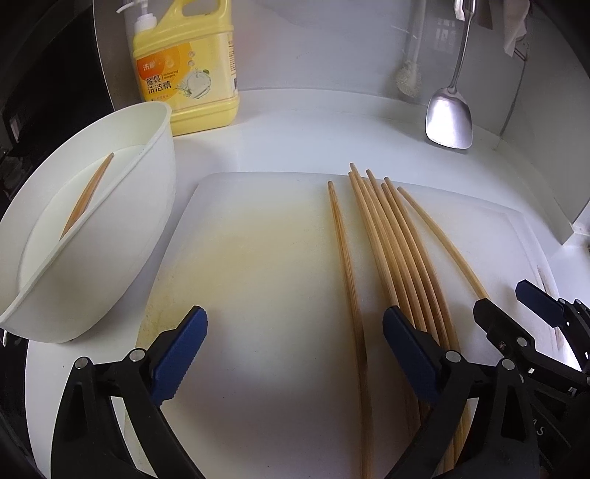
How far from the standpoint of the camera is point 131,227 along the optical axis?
0.365ft

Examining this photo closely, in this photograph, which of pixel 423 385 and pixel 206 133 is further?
pixel 206 133

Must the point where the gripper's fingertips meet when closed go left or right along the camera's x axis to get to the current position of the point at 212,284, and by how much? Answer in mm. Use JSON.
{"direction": "left", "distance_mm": 49}

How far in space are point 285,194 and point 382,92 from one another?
290mm

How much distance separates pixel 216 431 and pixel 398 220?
179 millimetres

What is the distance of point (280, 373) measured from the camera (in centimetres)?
10.0

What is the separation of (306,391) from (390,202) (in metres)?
0.148

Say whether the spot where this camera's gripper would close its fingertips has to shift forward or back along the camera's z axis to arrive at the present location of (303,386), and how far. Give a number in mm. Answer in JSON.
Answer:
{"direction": "back", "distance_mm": 34}

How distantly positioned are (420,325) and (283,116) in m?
0.324

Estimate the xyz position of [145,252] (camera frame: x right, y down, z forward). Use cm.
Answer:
(-10.7, 0.4, 13.6)

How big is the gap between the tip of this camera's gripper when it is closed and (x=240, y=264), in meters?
0.042

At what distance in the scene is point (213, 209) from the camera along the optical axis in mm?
166

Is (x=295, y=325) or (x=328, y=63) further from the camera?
(x=328, y=63)

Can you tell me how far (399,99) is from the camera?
29.7 cm

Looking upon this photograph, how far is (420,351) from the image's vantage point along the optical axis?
0.070 meters

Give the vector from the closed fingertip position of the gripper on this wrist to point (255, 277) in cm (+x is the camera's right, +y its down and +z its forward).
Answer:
(-2.4, -1.6, 0.2)

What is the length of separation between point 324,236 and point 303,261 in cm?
2.5

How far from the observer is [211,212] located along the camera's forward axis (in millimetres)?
164

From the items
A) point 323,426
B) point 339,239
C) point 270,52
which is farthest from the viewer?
point 270,52

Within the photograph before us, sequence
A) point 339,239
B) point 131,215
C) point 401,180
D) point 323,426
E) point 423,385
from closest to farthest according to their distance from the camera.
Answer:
point 423,385 < point 323,426 < point 131,215 < point 339,239 < point 401,180

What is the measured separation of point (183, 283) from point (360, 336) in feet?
0.358

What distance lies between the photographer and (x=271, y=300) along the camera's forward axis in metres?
0.124

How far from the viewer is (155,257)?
0.151 meters

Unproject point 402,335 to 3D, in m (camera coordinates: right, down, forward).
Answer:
(0.047, 0.039, 0.086)

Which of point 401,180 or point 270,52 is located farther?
point 270,52

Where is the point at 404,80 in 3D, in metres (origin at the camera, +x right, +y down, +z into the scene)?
(0.174, -0.265, 0.257)

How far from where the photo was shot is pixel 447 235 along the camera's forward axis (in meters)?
0.154
